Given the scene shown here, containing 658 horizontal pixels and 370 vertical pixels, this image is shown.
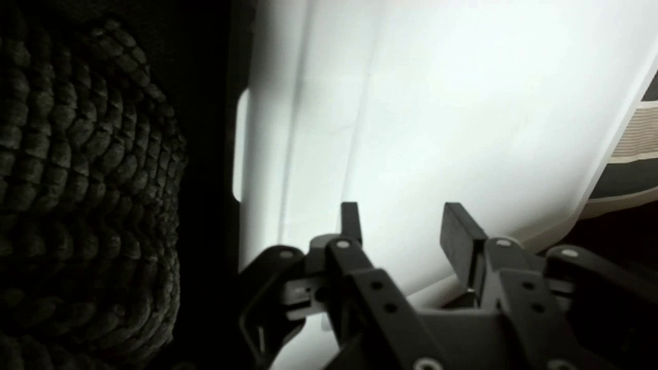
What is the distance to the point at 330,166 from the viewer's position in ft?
0.709

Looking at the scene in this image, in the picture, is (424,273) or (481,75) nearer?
(481,75)

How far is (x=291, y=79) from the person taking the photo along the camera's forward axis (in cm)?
17.6

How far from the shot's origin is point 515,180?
402 mm

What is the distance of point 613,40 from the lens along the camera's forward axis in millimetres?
390

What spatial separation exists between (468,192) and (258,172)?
0.729ft

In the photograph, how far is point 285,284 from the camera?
0.107 meters

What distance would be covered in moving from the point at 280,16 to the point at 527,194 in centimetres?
37.9

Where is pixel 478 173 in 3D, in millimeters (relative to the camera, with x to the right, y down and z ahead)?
(132, -12, 342)

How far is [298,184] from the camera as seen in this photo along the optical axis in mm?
206

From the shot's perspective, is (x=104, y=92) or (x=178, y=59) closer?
(x=104, y=92)

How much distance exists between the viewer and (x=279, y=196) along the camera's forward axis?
202mm

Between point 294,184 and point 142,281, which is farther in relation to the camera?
point 294,184

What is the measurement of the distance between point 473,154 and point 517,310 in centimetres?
25.2

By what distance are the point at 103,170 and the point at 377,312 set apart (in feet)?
0.589

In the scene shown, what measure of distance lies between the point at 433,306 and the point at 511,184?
0.152m

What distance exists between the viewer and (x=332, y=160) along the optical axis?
215 millimetres

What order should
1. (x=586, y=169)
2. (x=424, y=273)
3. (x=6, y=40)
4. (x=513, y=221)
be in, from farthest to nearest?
1. (x=586, y=169)
2. (x=513, y=221)
3. (x=424, y=273)
4. (x=6, y=40)

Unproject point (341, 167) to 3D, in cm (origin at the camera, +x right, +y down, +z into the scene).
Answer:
(0.5, -1.1, 22.2)

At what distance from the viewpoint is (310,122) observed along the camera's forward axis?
19.3 cm

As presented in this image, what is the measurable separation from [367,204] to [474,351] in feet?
0.568

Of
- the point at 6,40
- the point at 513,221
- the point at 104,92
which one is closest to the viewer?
the point at 6,40

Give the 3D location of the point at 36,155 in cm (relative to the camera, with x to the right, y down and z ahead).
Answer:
(-12.5, -1.3, 16.0)
